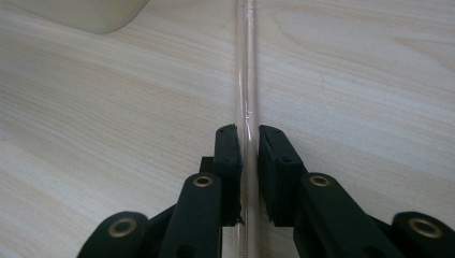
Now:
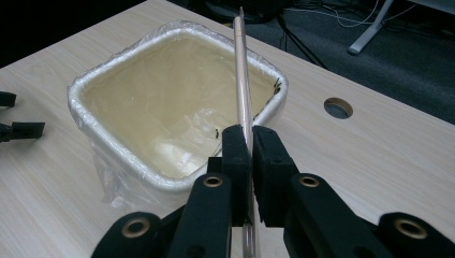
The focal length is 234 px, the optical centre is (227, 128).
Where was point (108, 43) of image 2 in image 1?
out of view
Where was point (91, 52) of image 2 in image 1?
out of view
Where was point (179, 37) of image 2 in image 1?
out of view
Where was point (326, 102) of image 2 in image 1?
out of view
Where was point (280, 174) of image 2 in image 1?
on the gripper
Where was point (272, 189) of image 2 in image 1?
on the gripper
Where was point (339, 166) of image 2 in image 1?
out of view
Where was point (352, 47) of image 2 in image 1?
out of view
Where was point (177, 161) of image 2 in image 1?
out of view
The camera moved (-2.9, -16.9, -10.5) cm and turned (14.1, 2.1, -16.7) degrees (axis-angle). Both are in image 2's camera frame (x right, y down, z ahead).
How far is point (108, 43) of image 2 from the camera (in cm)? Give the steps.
In image 1: out of view, so can't triangulate
Depth ≈ 49.7 cm
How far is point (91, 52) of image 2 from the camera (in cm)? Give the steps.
In image 1: out of view, so can't triangulate
Depth ≈ 47.9 cm
